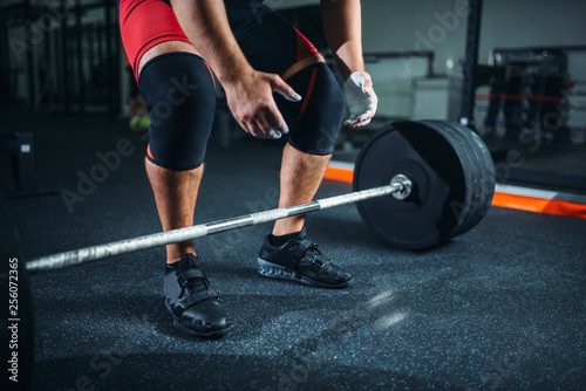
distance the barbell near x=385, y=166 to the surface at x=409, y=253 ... 0.30 m
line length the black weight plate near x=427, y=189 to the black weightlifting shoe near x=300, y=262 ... 0.51 m
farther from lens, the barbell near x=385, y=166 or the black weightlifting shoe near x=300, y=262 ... The barbell
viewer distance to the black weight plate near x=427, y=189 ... 2.07 m
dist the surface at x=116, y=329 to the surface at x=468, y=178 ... 1.12 m
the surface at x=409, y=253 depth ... 2.14 m
